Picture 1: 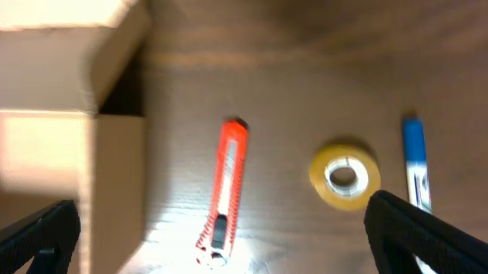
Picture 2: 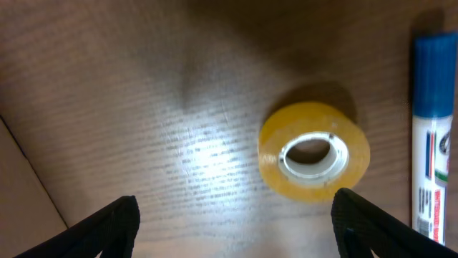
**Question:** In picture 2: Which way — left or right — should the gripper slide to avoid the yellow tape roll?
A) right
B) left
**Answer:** B

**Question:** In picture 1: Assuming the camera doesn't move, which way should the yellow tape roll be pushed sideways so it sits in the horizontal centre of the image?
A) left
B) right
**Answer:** A

